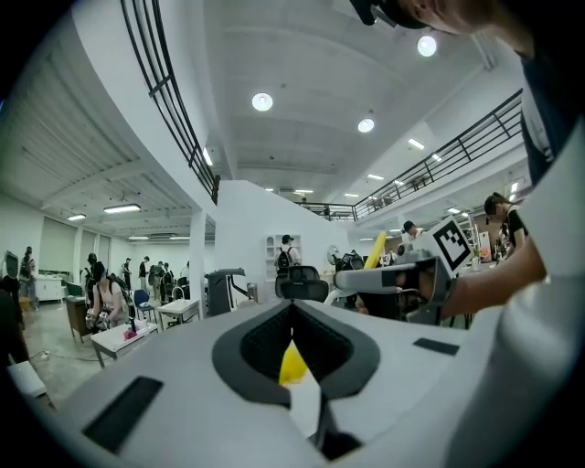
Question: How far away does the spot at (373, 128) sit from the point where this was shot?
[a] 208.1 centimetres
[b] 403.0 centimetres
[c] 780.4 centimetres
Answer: b

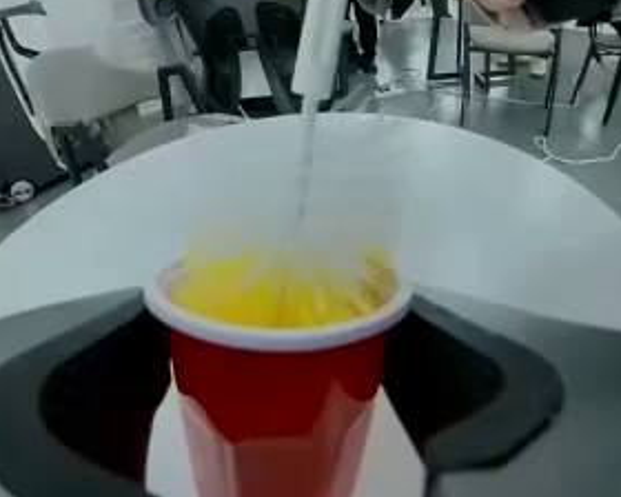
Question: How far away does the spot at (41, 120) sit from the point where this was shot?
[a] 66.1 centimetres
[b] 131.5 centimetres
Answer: a

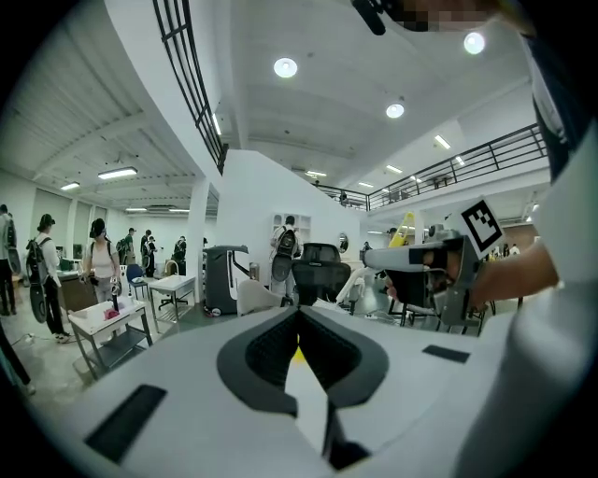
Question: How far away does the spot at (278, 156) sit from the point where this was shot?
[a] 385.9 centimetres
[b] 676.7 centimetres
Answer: b

